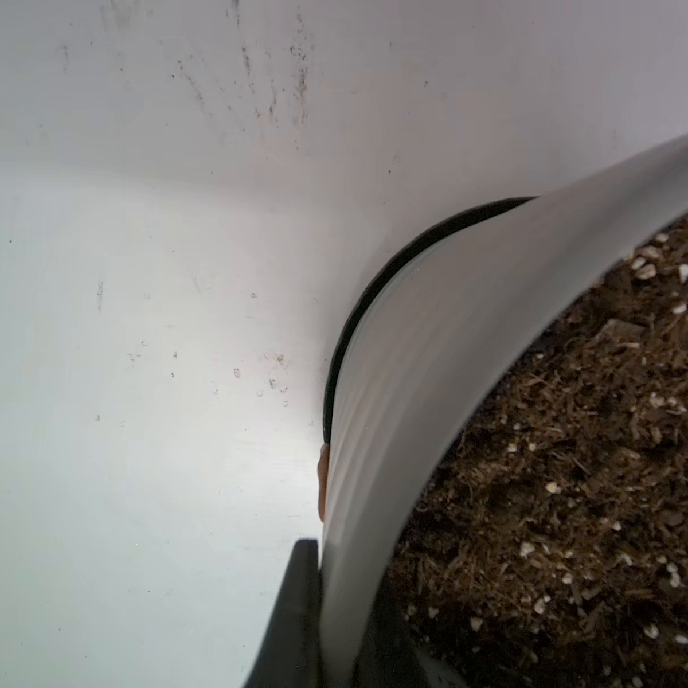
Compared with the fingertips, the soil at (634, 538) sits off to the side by 10.8cm to the right.
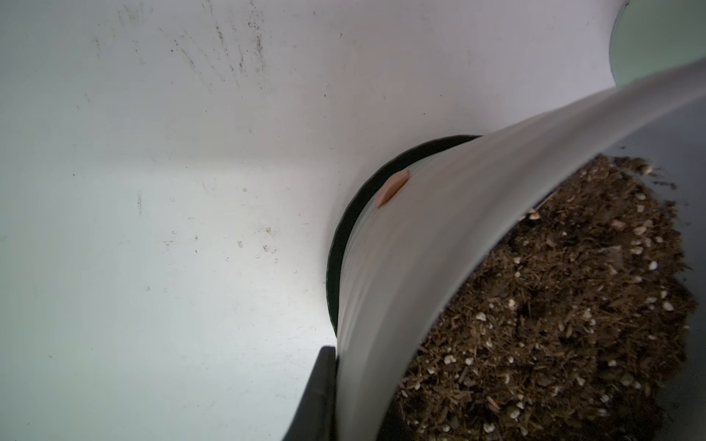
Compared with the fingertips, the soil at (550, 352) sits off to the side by 10.9cm to the right.
